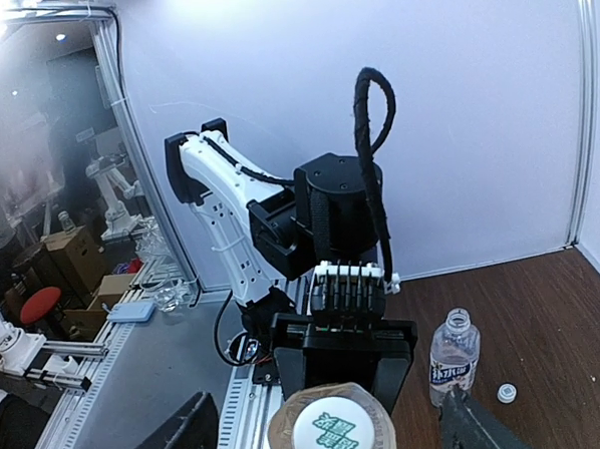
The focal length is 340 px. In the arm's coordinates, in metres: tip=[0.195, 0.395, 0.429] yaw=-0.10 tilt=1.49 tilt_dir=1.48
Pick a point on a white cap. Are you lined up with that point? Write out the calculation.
White cap: at (333, 430)
Going straight down, the gripper lands at: (338, 438)
Gap right in the image ≈ -0.001 m
Gap up in the image ≈ 0.004 m
Image right, in the arm's axes = (cos(yaw), sin(yaw)) = (cos(-0.10), sin(-0.10)) = (0.995, -0.100)
Image up, in the arm's axes = (-sin(yaw), cos(yaw)) = (0.100, 0.995)
Move = gap right · image right + gap up · image up = -0.001 · (0.995, -0.100) + 0.004 · (0.100, 0.995) = (-0.001, 0.004) m
New position = tip + move = (0.195, 0.395) + (-0.001, 0.004) = (0.194, 0.399) m
Length of the move = √((-0.001)² + 0.004²) = 0.004 m
Lined up (within 0.02 m)? 0.004 < 0.02, so yes
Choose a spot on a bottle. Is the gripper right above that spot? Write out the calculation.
Bottle: at (456, 338)
Going straight down, the gripper lands at: (338, 438)
Gap right in the image ≈ 0.123 m
Gap up in the image ≈ 0.226 m
Image right, in the arm's axes = (cos(yaw), sin(yaw)) = (cos(-0.10), sin(-0.10)) = (0.995, -0.100)
Image up, in the arm's axes = (-sin(yaw), cos(yaw)) = (0.100, 0.995)
Move = gap right · image right + gap up · image up = 0.123 · (0.995, -0.100) + 0.226 · (0.100, 0.995) = (0.145, 0.213) m
New position = tip + move = (0.195, 0.395) + (0.145, 0.213) = (0.340, 0.608) m
Length of the move = √(0.145² + 0.213²) = 0.258 m
Lined up (within 0.02 m)? 0.258 ≥ 0.02, so no
